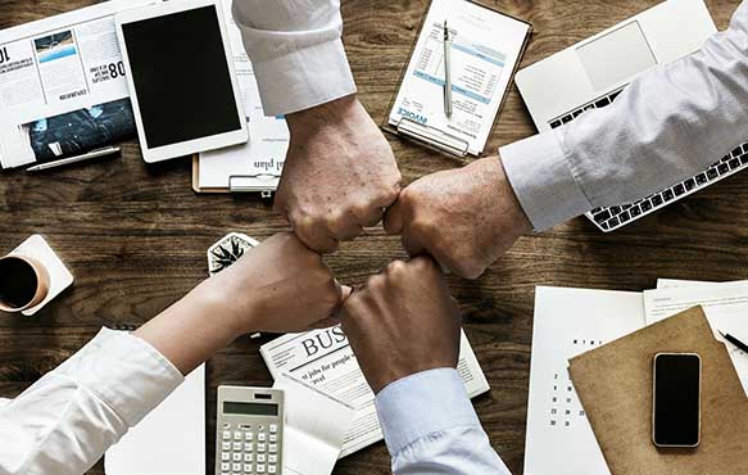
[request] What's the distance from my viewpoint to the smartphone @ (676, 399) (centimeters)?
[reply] 217 cm
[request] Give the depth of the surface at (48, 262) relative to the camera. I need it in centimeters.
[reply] 229 cm
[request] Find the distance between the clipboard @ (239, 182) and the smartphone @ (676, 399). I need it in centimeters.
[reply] 72 cm
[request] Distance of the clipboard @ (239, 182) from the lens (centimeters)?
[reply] 227 cm
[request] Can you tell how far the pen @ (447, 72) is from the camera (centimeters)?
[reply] 225 cm
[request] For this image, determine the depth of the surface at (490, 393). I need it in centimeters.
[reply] 224 cm
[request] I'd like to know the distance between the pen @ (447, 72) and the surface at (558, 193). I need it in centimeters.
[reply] 32 cm
